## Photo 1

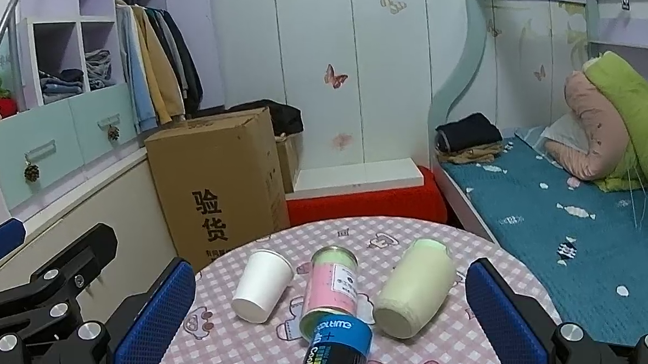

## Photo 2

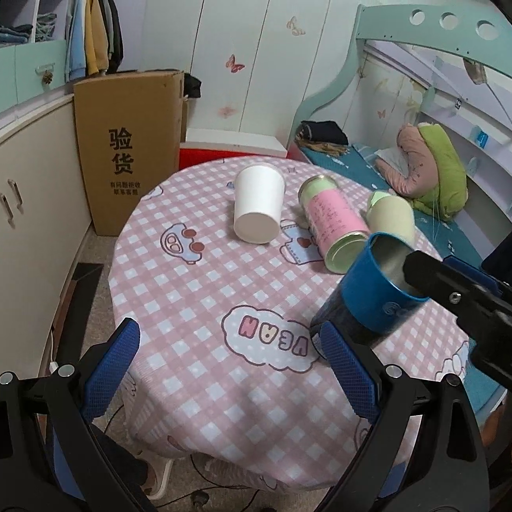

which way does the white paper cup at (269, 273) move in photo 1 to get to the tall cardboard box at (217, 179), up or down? up
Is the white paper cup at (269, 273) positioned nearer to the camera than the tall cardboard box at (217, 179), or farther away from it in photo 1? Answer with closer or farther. closer
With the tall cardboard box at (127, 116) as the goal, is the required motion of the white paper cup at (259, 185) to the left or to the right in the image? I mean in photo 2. left
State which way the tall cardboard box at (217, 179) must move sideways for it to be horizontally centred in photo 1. right
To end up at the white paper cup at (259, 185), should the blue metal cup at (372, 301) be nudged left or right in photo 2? left
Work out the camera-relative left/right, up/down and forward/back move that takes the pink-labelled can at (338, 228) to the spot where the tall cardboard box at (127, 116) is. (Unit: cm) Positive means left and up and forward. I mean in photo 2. 53.0, 52.0, 53.9
